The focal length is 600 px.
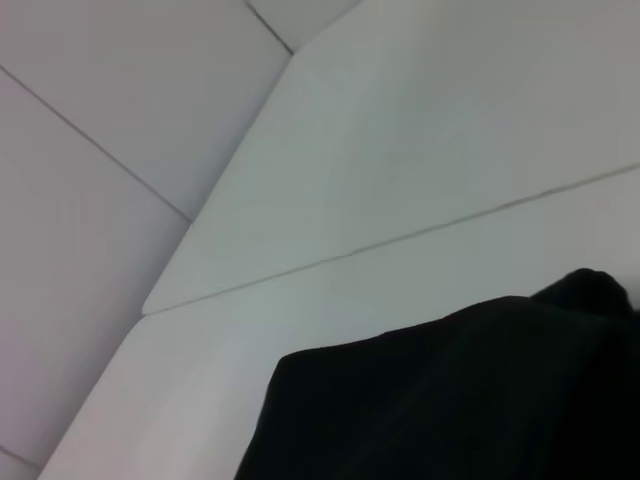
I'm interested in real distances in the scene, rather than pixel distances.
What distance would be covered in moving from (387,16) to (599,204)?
0.612 metres

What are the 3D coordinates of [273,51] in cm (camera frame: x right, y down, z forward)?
(-9.7, -34.8, 111.5)

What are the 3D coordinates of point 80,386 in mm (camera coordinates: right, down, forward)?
(-325, 192, 807)

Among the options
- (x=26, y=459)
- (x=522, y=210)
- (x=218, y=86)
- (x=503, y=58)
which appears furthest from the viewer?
(x=218, y=86)

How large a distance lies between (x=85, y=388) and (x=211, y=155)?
40.5 cm

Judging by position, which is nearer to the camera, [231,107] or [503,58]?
[503,58]

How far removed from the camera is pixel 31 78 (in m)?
0.831

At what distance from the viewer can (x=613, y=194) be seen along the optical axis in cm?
34.1

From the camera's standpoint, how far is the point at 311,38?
1.112m

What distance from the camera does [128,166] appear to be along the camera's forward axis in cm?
90.1

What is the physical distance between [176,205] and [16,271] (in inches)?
9.71

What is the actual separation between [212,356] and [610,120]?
0.395 meters

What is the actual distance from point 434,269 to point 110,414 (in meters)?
0.436

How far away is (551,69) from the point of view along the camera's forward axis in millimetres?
468

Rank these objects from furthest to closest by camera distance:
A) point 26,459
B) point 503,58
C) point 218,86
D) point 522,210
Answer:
point 218,86, point 26,459, point 503,58, point 522,210

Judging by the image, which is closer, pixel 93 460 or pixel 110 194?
pixel 93 460

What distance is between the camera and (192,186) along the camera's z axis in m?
0.964

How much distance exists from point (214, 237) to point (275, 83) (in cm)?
41.9

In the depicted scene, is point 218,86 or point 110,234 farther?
point 218,86

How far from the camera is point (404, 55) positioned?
722 millimetres

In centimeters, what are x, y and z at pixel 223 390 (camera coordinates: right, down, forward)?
(-8.8, 12.8, 52.1)

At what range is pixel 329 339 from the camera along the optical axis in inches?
17.82

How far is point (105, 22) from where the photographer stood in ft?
2.999
